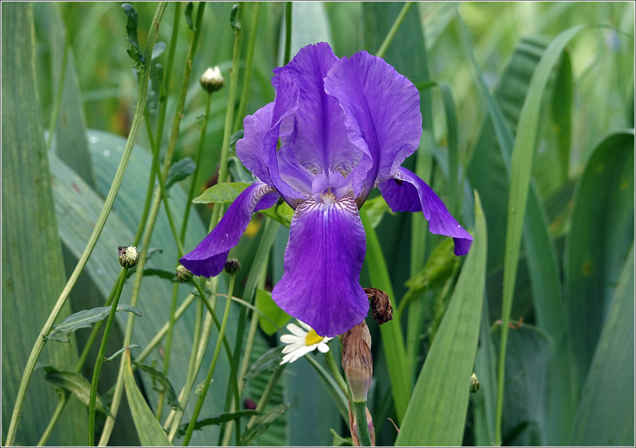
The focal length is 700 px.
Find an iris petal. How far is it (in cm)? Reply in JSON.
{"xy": [325, 267], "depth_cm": 28.5}
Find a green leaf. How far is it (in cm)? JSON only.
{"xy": [84, 321], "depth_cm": 31.5}
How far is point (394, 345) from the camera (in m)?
0.429
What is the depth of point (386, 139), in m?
0.311
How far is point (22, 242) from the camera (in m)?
0.422
